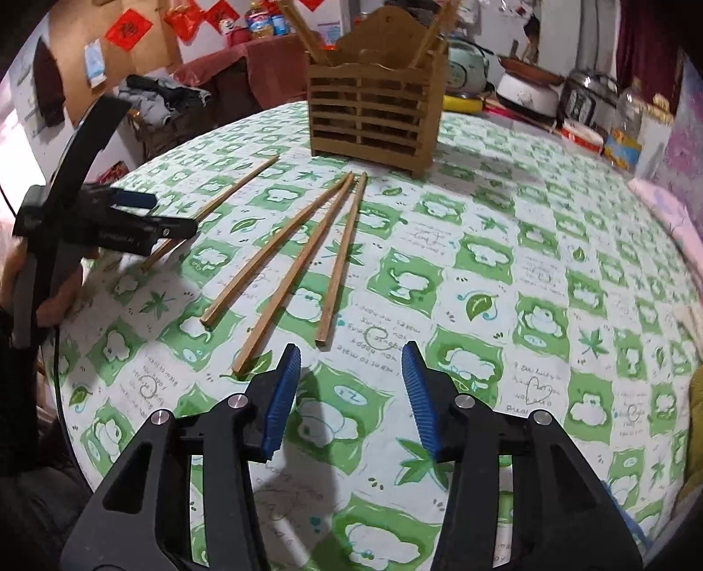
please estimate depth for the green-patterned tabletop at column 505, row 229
Roughly 20 cm.

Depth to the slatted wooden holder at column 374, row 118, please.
Roughly 24 cm.

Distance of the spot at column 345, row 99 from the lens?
Roughly 24 cm.

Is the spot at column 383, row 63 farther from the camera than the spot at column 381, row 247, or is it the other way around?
The spot at column 383, row 63.

